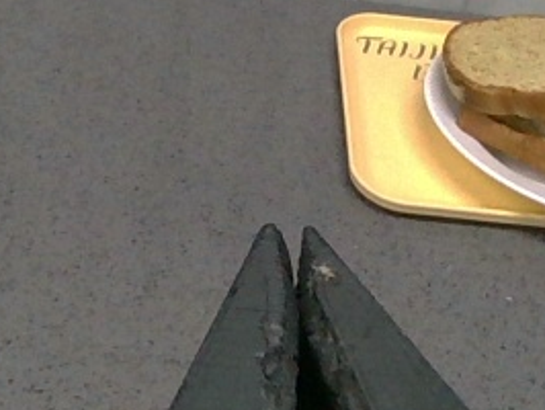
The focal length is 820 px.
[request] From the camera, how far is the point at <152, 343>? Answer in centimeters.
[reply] 41.1 cm.
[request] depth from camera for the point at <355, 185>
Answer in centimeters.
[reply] 52.3 cm.
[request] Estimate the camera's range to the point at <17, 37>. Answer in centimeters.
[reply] 60.5 cm.
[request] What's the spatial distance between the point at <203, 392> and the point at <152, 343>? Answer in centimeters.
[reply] 34.8 cm.
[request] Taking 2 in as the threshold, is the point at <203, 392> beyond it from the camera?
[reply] Yes.
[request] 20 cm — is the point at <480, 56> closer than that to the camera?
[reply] No.
